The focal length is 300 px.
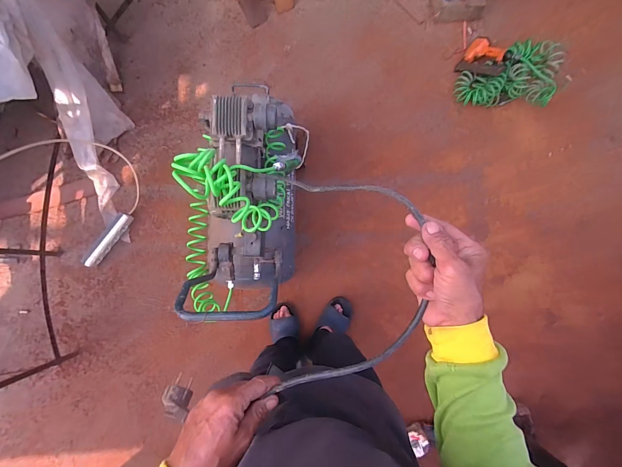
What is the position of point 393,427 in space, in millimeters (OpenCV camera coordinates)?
(124, 288, 453)

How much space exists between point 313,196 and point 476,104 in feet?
2.558

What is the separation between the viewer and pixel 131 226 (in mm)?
1215

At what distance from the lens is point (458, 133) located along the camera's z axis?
1.297 meters

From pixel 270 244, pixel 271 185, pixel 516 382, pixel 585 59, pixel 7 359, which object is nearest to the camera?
pixel 271 185

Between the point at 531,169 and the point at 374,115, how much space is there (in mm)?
704

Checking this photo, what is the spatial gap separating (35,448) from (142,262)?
2.496 ft

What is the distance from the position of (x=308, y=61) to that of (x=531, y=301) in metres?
1.404

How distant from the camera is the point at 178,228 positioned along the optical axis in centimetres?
124.6

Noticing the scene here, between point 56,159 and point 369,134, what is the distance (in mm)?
1255

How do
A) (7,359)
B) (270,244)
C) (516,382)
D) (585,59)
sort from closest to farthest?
(270,244) → (7,359) → (585,59) → (516,382)

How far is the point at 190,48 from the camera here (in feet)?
4.281

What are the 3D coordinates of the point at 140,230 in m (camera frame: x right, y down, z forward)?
(-0.686, -0.014, 1.219)

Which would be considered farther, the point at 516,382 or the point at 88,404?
the point at 516,382

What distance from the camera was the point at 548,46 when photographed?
1196 mm

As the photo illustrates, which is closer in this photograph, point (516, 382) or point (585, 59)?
point (585, 59)

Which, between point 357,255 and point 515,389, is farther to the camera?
point 515,389

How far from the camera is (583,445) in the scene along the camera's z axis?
4.010ft

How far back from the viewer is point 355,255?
122.2 cm

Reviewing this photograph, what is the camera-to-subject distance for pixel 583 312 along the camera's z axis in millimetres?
1187

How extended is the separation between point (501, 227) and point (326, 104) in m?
0.906

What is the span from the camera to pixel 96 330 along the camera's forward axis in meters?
1.173

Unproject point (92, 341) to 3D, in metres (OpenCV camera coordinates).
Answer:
(-0.838, 0.414, 1.164)
